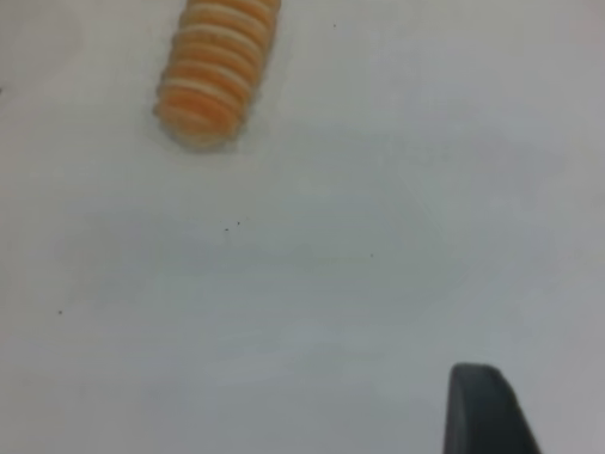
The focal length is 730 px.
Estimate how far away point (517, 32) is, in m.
0.545
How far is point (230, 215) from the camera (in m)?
0.473
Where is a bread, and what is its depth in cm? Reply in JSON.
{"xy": [224, 38], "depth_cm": 48.2}
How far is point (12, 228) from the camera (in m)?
0.465
